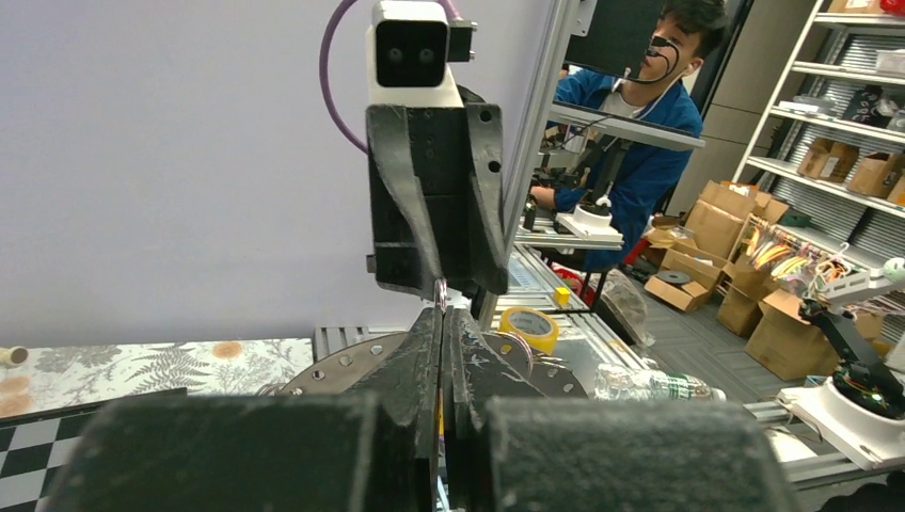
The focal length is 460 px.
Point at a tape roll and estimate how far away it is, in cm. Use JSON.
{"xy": [526, 322], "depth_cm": 84.3}
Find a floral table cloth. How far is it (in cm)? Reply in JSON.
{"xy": [70, 376], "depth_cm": 58.6}
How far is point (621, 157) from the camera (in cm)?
128.6
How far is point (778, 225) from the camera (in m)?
3.270
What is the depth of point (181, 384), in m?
0.609
